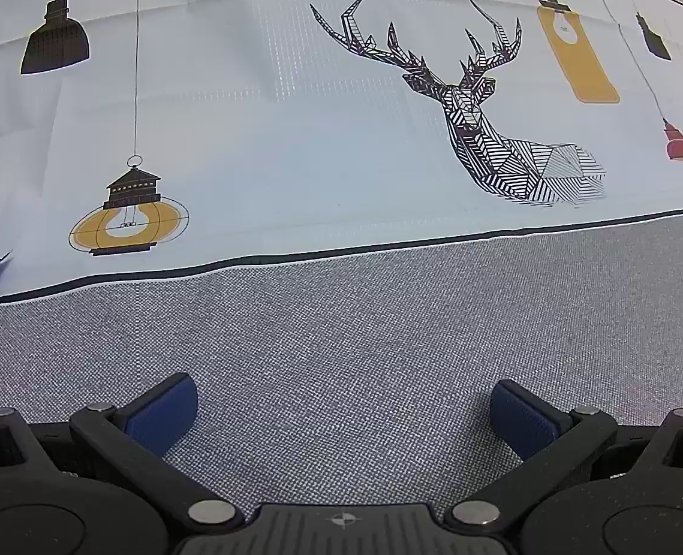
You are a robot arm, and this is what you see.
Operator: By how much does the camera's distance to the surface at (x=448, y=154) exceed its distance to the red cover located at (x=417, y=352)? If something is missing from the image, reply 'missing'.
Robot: missing
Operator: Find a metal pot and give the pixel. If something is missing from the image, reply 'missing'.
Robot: missing
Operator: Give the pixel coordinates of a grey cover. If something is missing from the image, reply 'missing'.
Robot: (x=349, y=331)
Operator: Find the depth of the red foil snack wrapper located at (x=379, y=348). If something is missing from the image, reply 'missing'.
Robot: missing
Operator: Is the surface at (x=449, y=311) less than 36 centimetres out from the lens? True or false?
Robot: true
